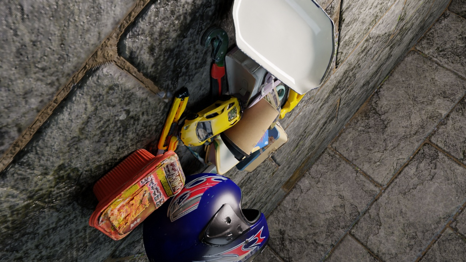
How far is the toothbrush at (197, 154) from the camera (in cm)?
83.2
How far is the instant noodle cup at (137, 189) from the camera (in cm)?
63.8
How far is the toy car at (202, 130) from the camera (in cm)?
72.1
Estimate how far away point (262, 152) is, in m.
0.953
